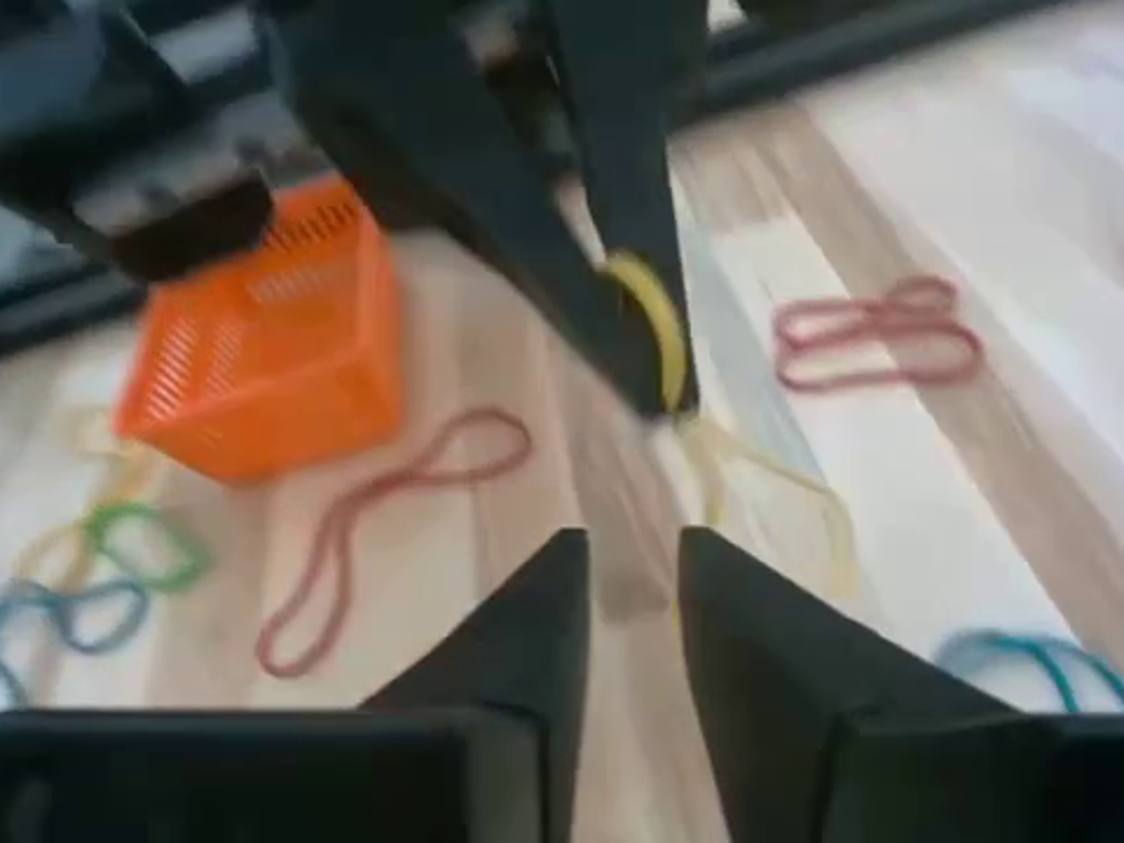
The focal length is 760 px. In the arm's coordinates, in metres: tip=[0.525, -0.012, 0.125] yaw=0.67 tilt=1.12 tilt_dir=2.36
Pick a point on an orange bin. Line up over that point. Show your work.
Orange bin: at (265, 385)
Going straight down, the gripper lands at: (721, 825)
Offset right in the image ≈ -0.150 m
Offset up in the image ≈ 0.153 m
Image right, in the arm's axes = (cos(yaw), sin(yaw)) = (cos(0.67), sin(0.67)) = (0.784, 0.621)
Image up, in the arm's axes = (-sin(yaw), cos(yaw)) = (-0.621, 0.784)
Move = offset right × image right + offset up × image up = -0.150 × (0.784, 0.621) + 0.153 × (-0.621, 0.784) = (-0.213, 0.027) m
New position = tip + move = (0.525, -0.012) + (-0.213, 0.027) = (0.312, 0.015) m
Length of the move = √((-0.213)² + 0.027²) = 0.215 m
Lined up before moving (within 0.02 m)? 0.215 ≥ 0.02, so no
